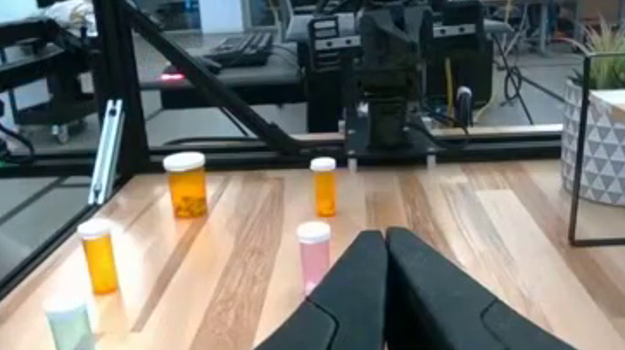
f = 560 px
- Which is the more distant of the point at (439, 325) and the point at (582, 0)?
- the point at (582, 0)
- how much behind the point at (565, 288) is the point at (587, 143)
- around 5.6 inches
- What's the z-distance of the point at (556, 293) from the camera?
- around 17.7 inches
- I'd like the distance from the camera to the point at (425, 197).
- around 26.0 inches
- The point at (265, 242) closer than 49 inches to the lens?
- yes
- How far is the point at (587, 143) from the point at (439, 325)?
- around 23.8 inches
